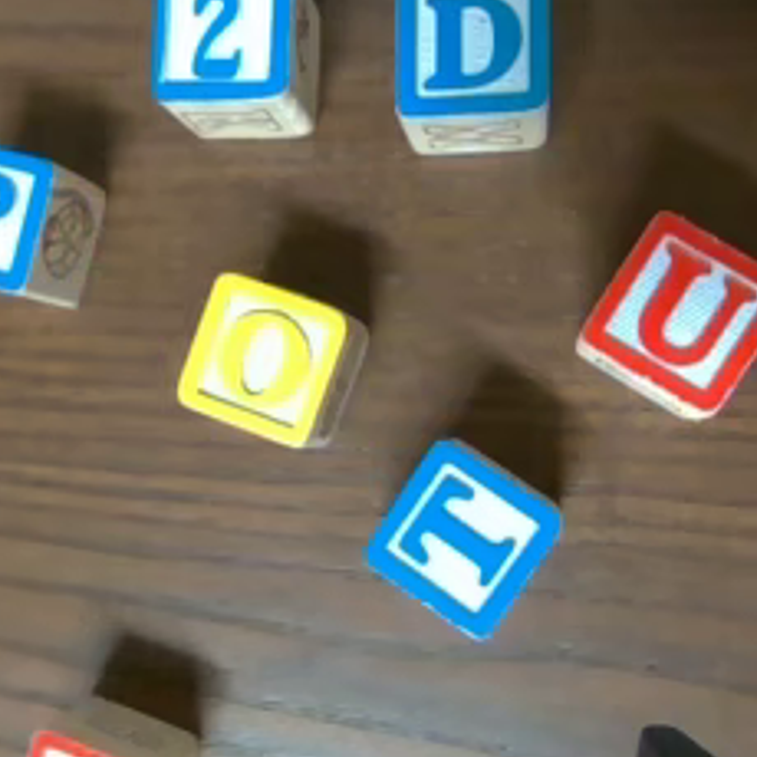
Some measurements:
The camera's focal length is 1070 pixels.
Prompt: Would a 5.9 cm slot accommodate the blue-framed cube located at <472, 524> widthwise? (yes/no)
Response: yes

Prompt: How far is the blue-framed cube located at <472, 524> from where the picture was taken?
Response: 21.3 cm

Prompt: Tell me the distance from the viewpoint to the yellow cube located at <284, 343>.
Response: 22.1 cm

